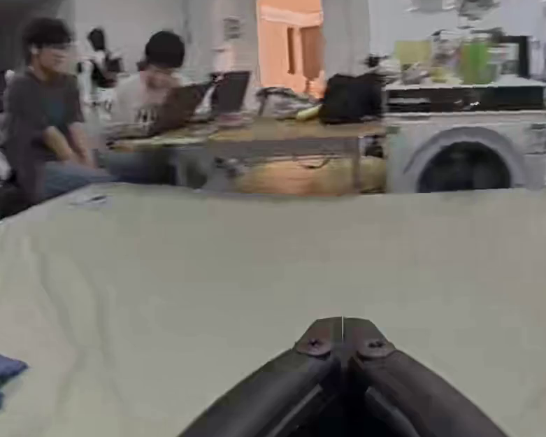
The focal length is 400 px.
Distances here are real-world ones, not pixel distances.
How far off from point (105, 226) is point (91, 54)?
343.4 cm

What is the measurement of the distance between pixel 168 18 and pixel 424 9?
16.936ft

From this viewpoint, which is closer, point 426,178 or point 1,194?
point 426,178

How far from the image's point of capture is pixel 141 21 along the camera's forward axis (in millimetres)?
5309

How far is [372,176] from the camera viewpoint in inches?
58.11

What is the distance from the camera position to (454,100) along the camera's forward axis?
1204 mm

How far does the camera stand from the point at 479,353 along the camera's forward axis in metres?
0.44

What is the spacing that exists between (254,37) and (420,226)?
6.20 meters

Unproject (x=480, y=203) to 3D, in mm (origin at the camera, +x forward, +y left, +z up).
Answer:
(930, -531, 26)

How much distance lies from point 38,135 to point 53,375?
141.6cm

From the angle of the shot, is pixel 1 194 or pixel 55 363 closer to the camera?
pixel 55 363

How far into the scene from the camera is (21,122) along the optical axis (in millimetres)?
1538

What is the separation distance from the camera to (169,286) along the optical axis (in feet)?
2.35

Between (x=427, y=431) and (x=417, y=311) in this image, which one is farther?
(x=417, y=311)

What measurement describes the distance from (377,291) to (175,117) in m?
1.14

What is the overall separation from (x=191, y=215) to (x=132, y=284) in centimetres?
38.6

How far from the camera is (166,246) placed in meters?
0.89

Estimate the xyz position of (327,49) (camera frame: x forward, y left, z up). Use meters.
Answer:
(5.904, -0.829, 2.692)

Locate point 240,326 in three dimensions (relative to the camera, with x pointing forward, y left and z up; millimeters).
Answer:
(582, 51, -160)

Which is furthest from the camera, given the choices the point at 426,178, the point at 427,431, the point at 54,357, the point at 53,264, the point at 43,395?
the point at 426,178

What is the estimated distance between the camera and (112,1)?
481.9cm

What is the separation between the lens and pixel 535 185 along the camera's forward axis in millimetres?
1201

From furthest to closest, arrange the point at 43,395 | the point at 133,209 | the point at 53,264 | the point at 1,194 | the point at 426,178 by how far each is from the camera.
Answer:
the point at 1,194, the point at 426,178, the point at 133,209, the point at 53,264, the point at 43,395
